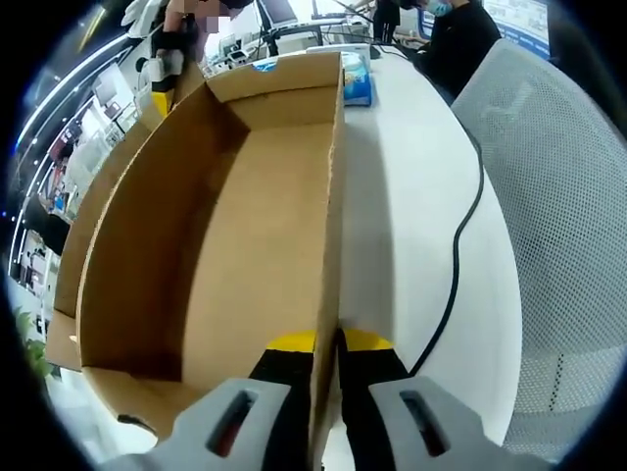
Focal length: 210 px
What's the 3D distance the spot at (264, 130) to the spot at (200, 186)? A rough figure will do.
Answer: Around 0.10 metres
Can you tell if the spot at (200, 186) is closer to the camera than the spot at (452, 114)? Yes or no?
Answer: Yes
More than 0.082 metres between the camera and the spot at (465, 136)? Yes or no?
Answer: Yes
I'm trying to figure out if the spot at (263, 180) or the spot at (421, 97) is closer to the camera. Which?
Answer: The spot at (263, 180)
What's the distance to the spot at (284, 295) from the camera position? A rough figure will do.
Answer: Around 0.13 metres
What distance is the spot at (264, 130) from the camera at? A rough figure will do.
Answer: Around 0.22 metres
How far from the spot at (465, 136) is the spot at (263, 180)? A rough figure will do.
Answer: Around 0.24 metres
